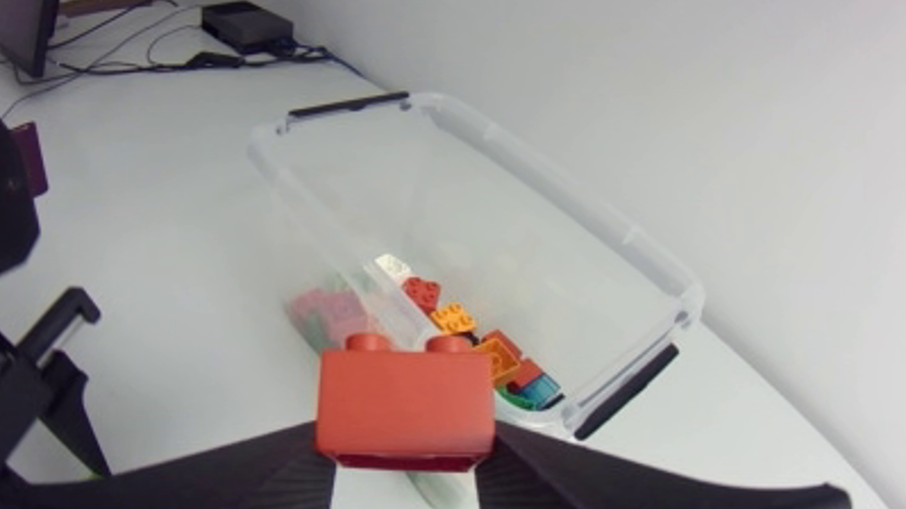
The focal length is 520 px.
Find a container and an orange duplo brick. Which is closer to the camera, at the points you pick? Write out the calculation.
Container: pixel (418, 196), depth: about 47.5 cm
Orange duplo brick: pixel (403, 414), depth: about 8.8 cm
Comparison: 8.8 < 47.5
Closer: orange duplo brick
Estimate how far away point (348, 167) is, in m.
0.408
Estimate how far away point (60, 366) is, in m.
0.217
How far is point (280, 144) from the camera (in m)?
0.355
